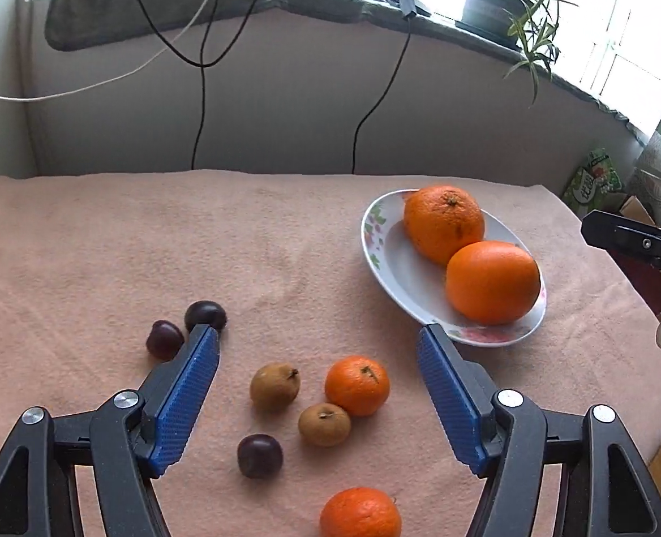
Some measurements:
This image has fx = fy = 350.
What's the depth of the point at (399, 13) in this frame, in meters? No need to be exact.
0.38 m
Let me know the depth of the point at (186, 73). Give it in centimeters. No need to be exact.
36 cm
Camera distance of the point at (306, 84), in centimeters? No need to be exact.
42 cm
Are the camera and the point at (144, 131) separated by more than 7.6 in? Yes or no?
yes
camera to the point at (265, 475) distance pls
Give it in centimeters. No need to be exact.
15 cm
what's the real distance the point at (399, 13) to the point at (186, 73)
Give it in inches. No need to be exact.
12 in
